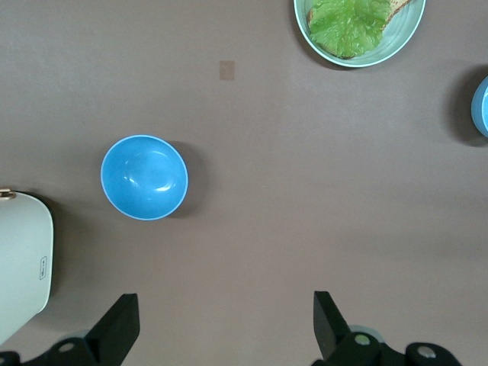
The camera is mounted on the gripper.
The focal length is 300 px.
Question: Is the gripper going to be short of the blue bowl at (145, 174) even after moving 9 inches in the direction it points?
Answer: yes

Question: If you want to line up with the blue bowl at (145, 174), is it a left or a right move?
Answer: left

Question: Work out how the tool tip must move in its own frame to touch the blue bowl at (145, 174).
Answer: left by 6.4 inches, up by 2.0 inches, forward by 13.5 inches

